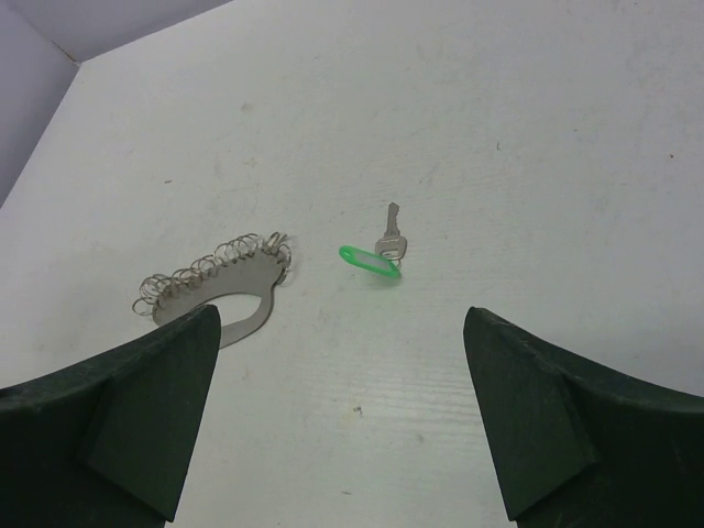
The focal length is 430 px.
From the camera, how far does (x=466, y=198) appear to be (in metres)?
0.326

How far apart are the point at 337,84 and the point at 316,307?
255 millimetres

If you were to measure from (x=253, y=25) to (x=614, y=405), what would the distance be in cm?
67.1

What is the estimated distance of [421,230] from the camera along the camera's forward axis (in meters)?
0.330

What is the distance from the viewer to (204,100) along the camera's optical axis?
569mm

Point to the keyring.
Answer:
[215,288]

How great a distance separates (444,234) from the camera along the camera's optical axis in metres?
0.320

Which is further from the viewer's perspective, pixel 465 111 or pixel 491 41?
pixel 491 41

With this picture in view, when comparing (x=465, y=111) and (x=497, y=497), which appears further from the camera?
(x=465, y=111)

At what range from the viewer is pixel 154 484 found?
0.099 m

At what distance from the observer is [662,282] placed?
0.244 metres

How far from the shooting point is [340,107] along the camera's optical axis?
440 millimetres

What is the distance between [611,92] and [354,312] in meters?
0.248

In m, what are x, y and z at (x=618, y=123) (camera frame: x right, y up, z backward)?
(0.189, 0.097, -0.300)

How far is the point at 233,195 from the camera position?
0.448 metres

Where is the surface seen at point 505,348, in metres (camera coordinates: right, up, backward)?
(0.040, -0.022, -0.111)

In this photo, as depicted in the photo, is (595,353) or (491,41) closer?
(595,353)

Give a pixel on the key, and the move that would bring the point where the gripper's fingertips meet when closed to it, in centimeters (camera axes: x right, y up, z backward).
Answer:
(380,256), offset (2.5, 2.3, -16.7)

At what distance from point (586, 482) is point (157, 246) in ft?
1.527
